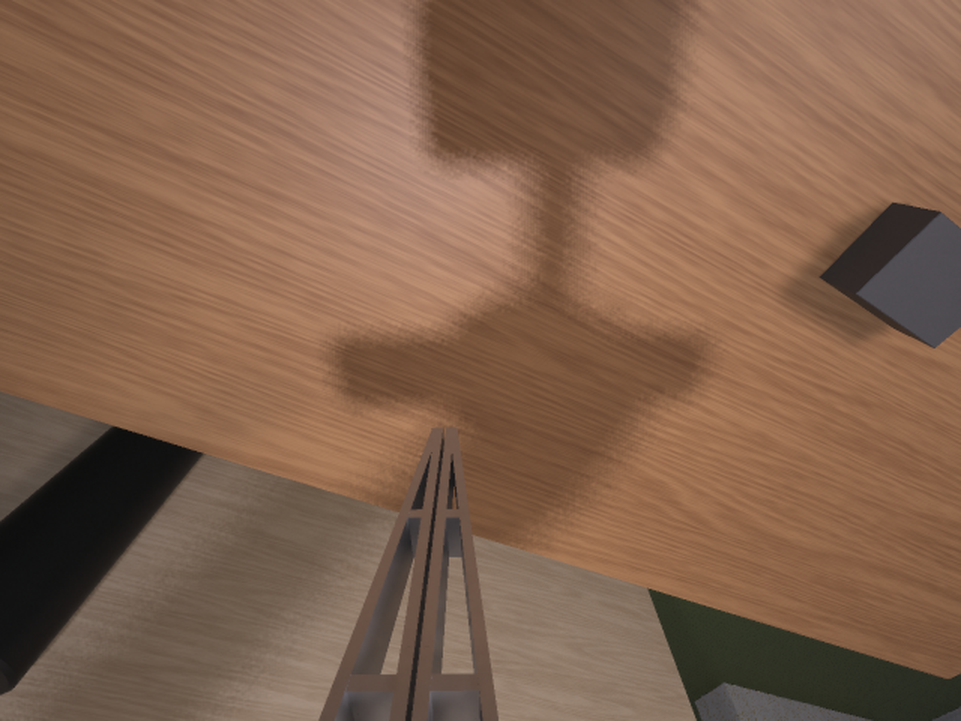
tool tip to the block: 7.1 inches
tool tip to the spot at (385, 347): 3.5 inches
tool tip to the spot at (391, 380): 3.6 inches
